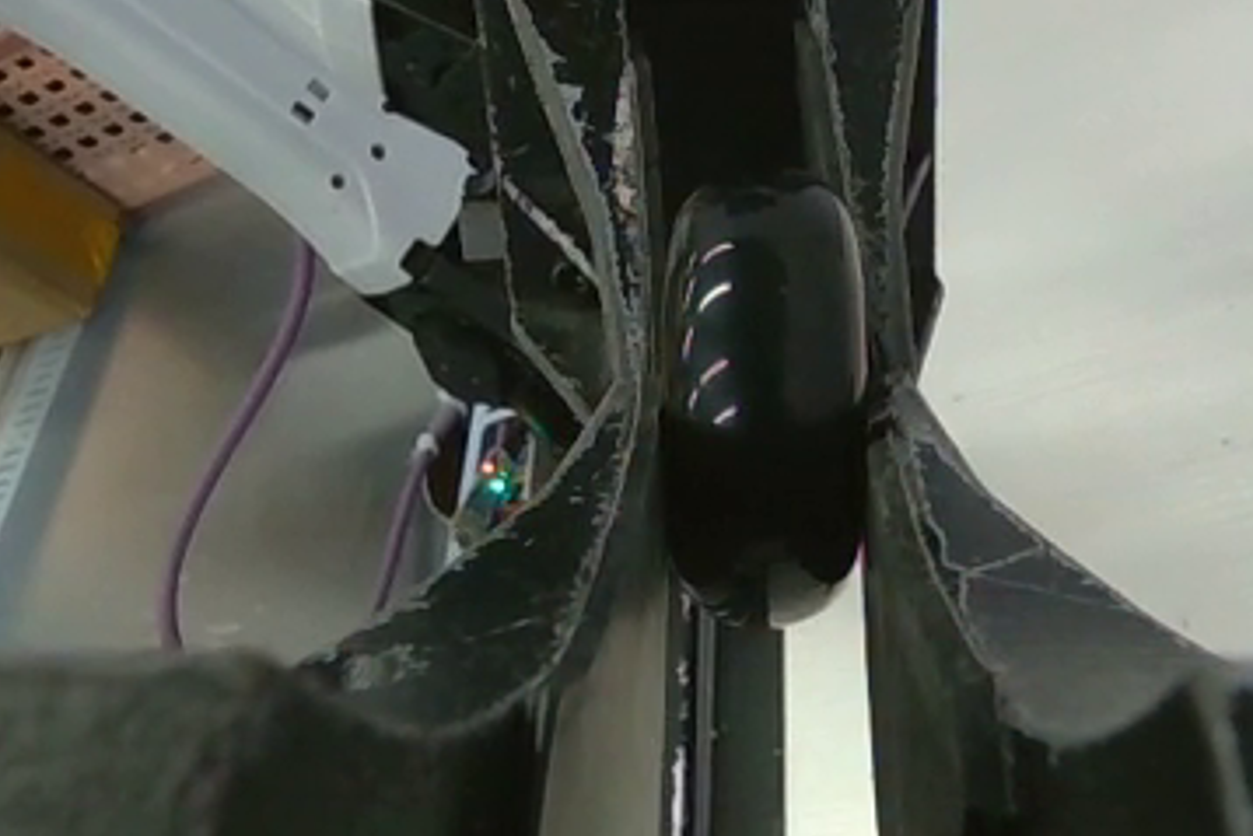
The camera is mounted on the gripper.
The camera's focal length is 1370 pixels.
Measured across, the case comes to 1.9 centimeters.
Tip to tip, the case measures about 4.3 centimeters.
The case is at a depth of 12.6 centimeters.
